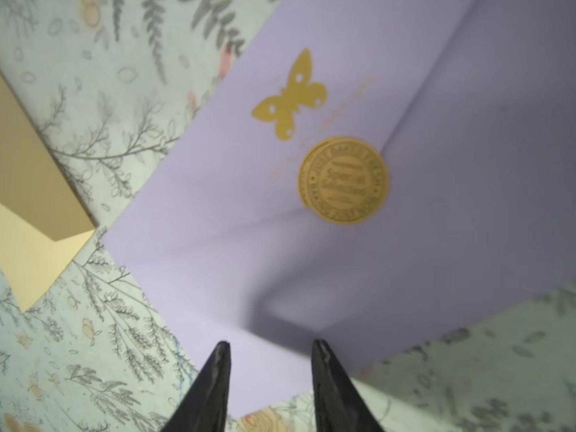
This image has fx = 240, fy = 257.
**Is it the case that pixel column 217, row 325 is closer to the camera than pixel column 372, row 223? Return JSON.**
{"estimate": false}

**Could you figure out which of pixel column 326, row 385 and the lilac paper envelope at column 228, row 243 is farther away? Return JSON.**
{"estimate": "lilac paper envelope at column 228, row 243"}

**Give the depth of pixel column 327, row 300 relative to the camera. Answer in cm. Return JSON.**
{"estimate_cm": 9}

